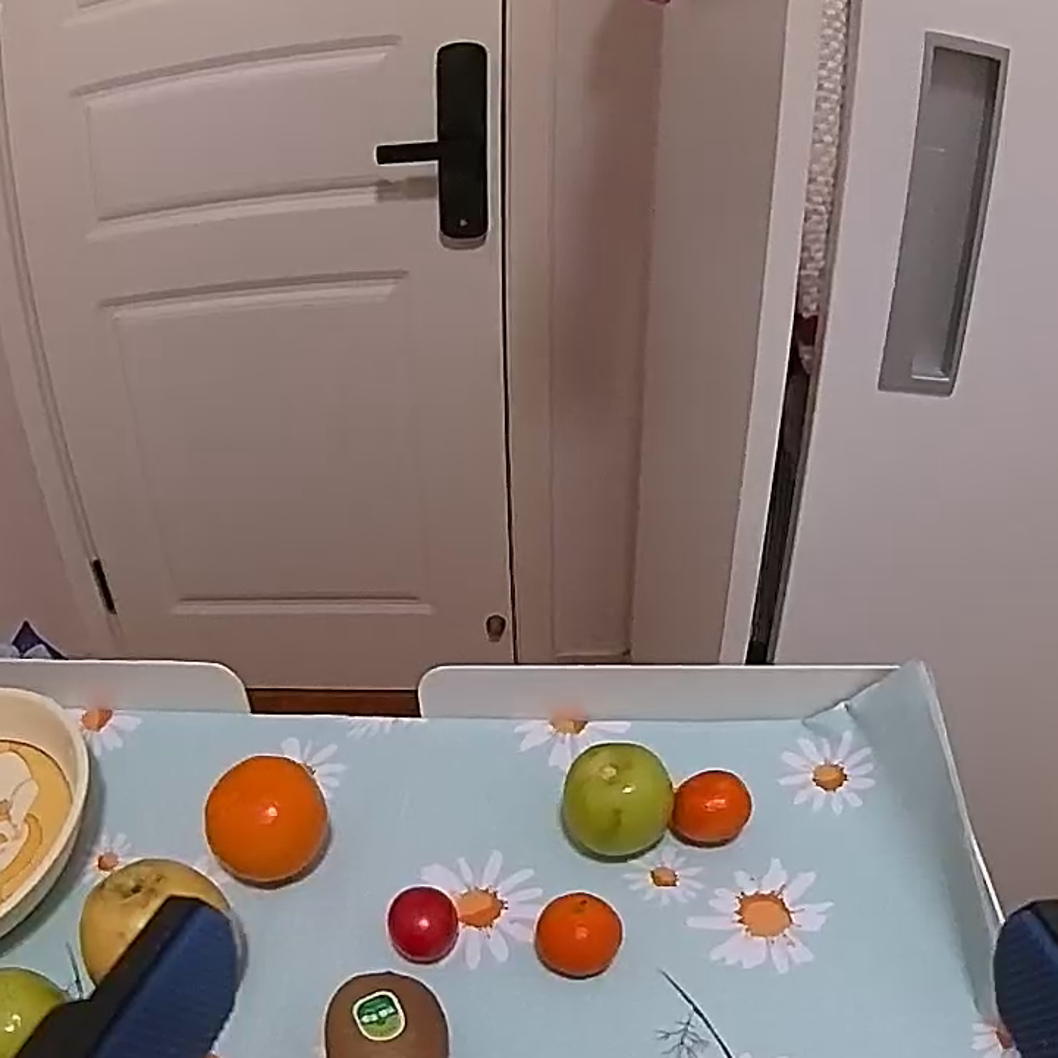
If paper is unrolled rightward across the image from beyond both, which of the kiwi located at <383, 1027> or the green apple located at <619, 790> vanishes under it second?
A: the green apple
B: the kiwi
A
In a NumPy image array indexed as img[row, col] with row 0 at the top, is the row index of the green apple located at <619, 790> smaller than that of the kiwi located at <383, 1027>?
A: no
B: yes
B
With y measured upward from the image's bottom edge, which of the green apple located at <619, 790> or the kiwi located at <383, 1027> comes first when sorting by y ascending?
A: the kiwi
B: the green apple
A
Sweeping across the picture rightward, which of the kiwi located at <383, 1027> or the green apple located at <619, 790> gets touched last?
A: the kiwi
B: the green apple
B
